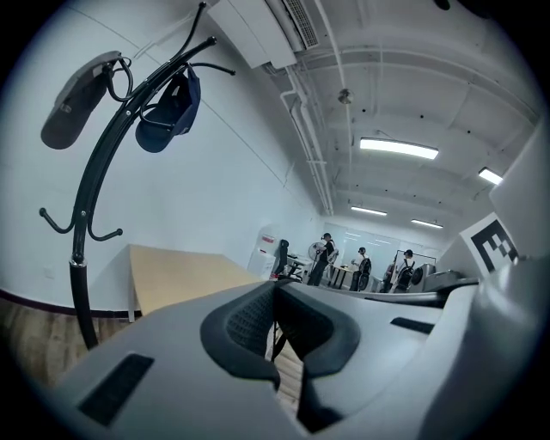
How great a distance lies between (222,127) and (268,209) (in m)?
1.45

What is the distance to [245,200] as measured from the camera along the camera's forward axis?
1.78 m

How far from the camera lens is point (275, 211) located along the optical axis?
8.173ft

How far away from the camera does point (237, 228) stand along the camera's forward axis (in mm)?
1773

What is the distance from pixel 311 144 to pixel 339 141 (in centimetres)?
139.5

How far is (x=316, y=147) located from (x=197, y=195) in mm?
2037

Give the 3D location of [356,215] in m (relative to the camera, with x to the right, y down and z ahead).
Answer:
(3.246, -0.159, 4.711)

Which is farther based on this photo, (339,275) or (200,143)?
(339,275)

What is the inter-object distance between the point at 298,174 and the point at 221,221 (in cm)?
220.5

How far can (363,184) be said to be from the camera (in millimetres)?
4038

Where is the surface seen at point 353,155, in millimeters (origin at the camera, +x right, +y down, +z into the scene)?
(2160, -1765, 3048)

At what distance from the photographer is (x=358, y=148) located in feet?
9.01

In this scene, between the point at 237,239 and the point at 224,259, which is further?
the point at 237,239

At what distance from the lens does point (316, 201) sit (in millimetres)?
4567

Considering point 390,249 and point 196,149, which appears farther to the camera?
point 390,249

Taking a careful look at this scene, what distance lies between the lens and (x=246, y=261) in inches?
82.08

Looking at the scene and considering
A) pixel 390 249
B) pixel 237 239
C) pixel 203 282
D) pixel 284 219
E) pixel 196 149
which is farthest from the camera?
pixel 390 249

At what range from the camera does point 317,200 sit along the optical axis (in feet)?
15.29

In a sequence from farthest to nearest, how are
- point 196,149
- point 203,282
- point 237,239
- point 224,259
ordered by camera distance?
1. point 237,239
2. point 224,259
3. point 196,149
4. point 203,282

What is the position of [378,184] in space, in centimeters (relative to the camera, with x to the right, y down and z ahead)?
(353.4, -119.4, 368.2)

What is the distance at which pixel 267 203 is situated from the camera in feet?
7.33

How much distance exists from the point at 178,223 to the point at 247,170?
107.2 cm

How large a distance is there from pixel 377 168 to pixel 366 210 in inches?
71.00
